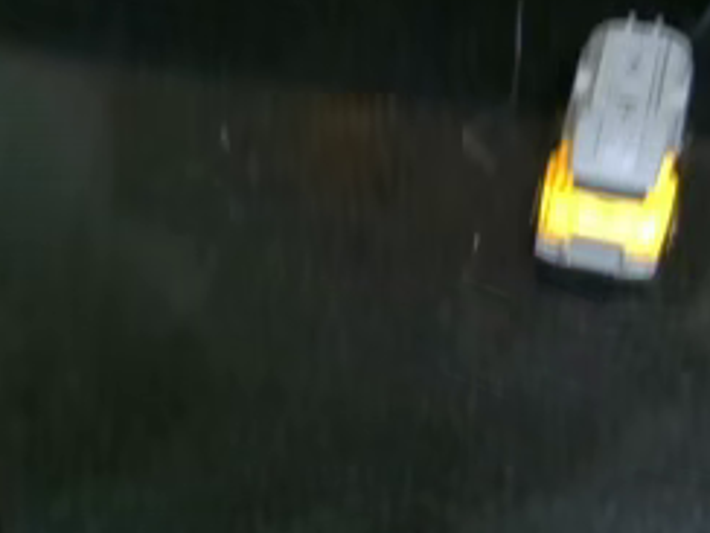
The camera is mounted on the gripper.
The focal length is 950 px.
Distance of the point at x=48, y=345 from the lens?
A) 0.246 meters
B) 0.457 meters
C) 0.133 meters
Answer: B) 0.457 meters
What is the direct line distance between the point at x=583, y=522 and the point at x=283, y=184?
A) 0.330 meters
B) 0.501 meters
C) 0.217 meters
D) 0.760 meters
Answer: C) 0.217 meters
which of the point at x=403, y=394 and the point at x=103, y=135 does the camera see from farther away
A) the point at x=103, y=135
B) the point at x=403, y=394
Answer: A) the point at x=103, y=135
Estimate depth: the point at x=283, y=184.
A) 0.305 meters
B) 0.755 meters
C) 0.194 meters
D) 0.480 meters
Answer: D) 0.480 meters
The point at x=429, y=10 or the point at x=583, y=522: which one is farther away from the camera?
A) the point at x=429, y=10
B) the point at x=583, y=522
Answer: A) the point at x=429, y=10
